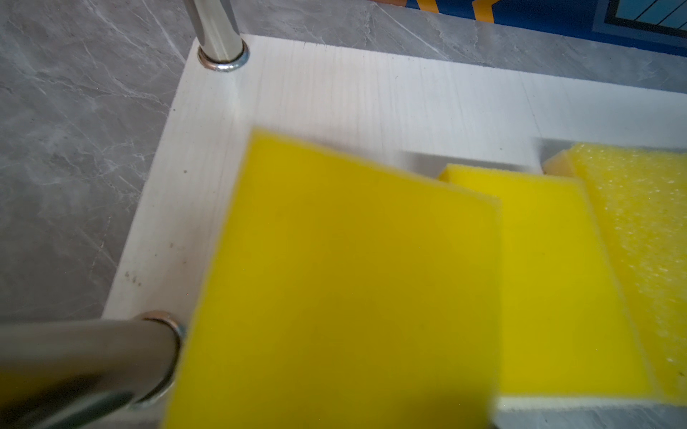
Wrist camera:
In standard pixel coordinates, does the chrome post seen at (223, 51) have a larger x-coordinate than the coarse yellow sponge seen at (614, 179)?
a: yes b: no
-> b: no
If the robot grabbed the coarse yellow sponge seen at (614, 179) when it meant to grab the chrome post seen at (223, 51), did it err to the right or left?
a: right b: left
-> a: right
